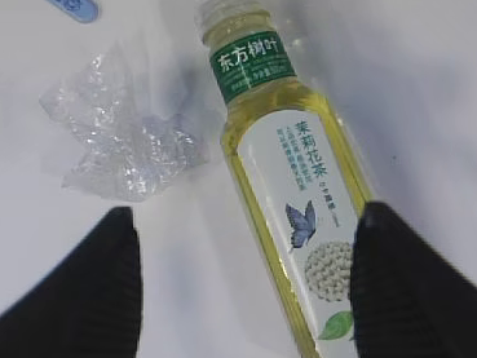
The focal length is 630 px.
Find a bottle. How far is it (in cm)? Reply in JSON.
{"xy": [295, 171], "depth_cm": 29.9}
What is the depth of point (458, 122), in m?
0.359
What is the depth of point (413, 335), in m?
0.086
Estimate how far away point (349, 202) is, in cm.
29.6
